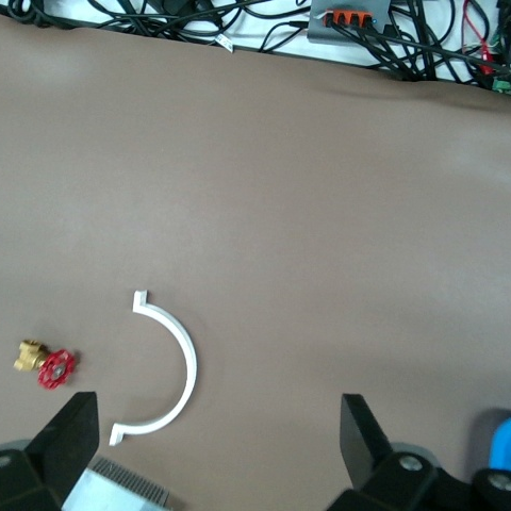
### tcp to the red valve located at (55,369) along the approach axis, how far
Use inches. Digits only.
13.4

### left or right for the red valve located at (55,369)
left

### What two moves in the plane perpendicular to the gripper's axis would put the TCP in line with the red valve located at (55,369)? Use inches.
left 8.9; down 4.2

